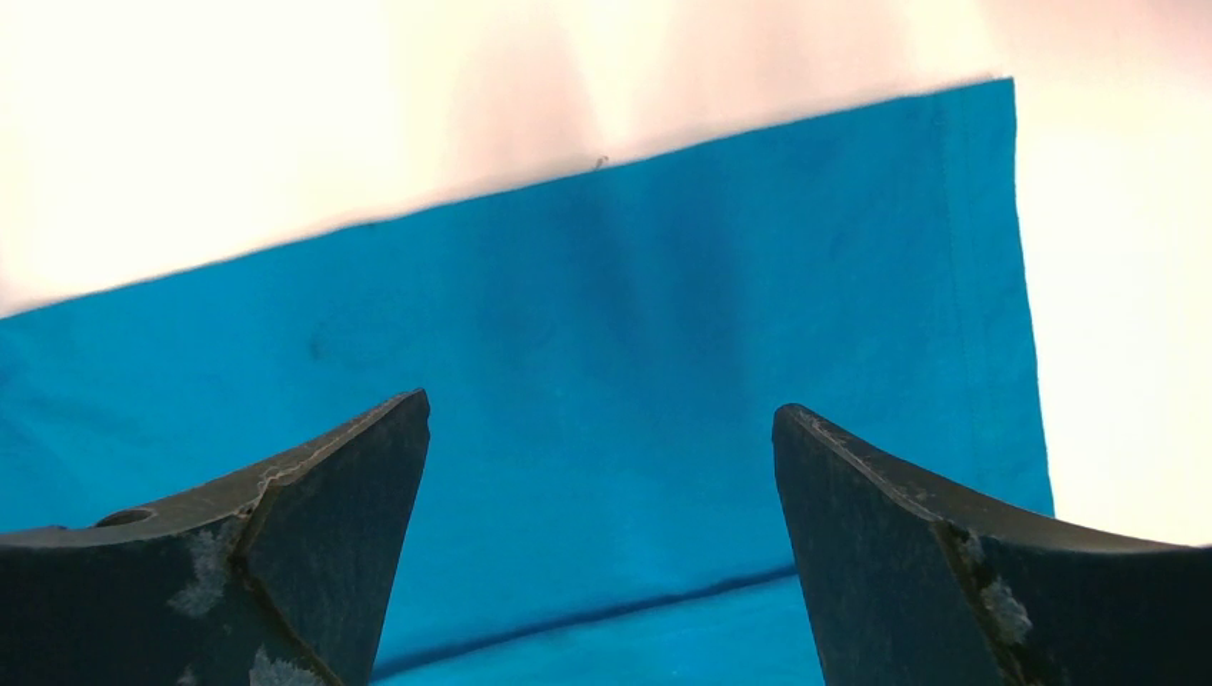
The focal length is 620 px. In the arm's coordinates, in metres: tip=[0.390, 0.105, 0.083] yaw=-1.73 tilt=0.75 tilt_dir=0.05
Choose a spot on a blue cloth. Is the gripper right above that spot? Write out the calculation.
Blue cloth: at (616, 306)
Going straight down, the gripper lands at: (637, 364)
Gap right in the picture ≈ -0.007 m
Gap up in the picture ≈ 0.020 m
Picture right, in the arm's axes = (cos(yaw), sin(yaw)) = (cos(-1.73), sin(-1.73)) = (-0.159, -0.987)
Picture up, in the arm's axes = (-sin(yaw), cos(yaw)) = (0.987, -0.159)
Move = gap right × picture right + gap up × picture up = -0.007 × (-0.159, -0.987) + 0.020 × (0.987, -0.159) = (0.021, 0.004) m
Target = tip + move = (0.390, 0.105) + (0.021, 0.004) = (0.411, 0.109) m
Distance to move = √(0.021² + 0.004²) = 0.021 m
Lined up (within 0.02 m)? 0.021 ≥ 0.02, so no
